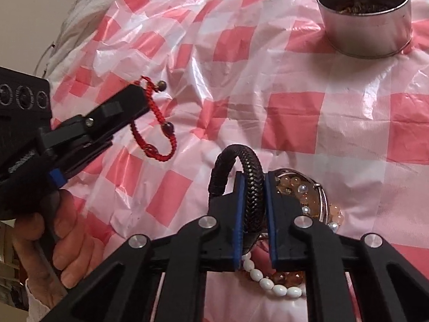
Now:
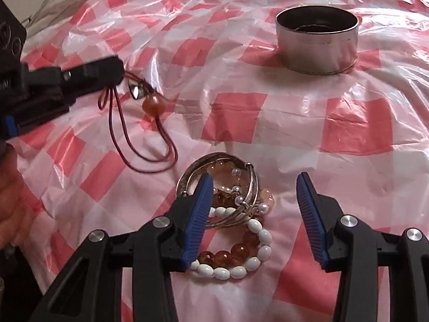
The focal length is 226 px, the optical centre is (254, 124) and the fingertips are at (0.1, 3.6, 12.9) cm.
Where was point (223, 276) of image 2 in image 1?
[295, 294]
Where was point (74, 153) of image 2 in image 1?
[133, 173]
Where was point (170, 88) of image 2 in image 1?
[218, 88]
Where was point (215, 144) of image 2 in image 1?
[277, 154]
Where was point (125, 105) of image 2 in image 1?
[175, 114]
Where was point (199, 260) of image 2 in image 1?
[272, 280]
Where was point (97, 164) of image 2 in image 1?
[159, 186]
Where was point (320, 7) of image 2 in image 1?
out of view
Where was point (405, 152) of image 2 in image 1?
out of view
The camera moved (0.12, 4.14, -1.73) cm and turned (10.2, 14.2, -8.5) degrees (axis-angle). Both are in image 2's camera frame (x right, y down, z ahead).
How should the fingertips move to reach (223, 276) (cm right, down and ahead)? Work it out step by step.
In image 1: (295, 294)
Lens distortion: too large to triangulate
Depth ≈ 11.1 cm
Right of the camera ≈ -1.9 cm
Down from the camera ≈ 9.0 cm
Offset = (right, down, depth) − fingertips = (-1.9, 9.0, 11.1) − (0.1, 3.6, 12.9) = (-2.0, 5.4, -1.8) cm
Between the fingers? no
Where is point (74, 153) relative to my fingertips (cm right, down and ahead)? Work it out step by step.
In image 1: (133, 173)
Lens distortion: too large to triangulate
Depth ≈ 22.9 cm
Right of the camera ≈ -24.3 cm
Down from the camera ≈ 3.9 cm
Offset = (right, down, depth) − fingertips = (-24.3, 3.9, 22.9) − (0.1, 3.6, 12.9) = (-24.4, 0.3, 10.0) cm
Between the fingers? no
